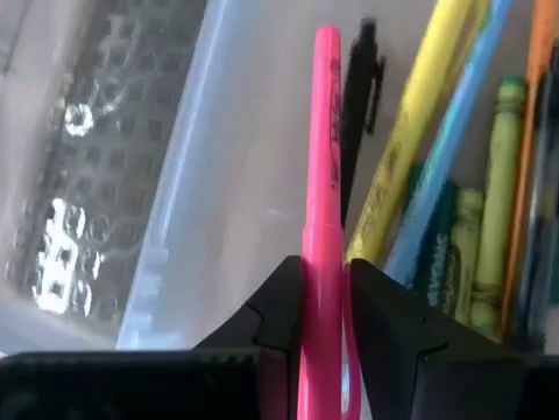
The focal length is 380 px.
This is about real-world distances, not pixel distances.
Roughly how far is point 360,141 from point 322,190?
38 mm

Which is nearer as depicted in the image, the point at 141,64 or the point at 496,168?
the point at 496,168

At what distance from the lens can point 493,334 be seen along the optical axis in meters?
0.11

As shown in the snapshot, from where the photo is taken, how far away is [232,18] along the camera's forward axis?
177mm

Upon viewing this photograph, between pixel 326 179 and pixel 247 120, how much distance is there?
0.07 meters

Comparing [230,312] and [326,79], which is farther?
[230,312]

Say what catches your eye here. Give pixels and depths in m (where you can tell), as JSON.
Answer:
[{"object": "dark pen", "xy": [358, 82], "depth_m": 0.134}, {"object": "clear supply box", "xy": [240, 153]}, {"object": "yellow marker", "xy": [419, 117], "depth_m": 0.120}, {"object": "blue pencil", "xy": [454, 140]}]

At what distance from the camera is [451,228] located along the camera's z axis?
0.12m

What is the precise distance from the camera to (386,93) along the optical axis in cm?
14.0

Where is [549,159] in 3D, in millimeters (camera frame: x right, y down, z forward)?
(81, -15, 108)

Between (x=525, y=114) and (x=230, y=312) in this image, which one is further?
(x=230, y=312)

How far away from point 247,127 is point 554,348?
0.14m

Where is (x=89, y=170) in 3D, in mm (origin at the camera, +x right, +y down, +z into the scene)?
(-97, -20, 198)

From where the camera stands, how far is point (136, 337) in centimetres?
16.5

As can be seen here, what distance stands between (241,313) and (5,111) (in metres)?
0.24

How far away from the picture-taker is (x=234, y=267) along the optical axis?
0.506 ft

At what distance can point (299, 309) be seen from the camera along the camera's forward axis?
0.08m

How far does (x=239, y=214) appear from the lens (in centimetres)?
15.7
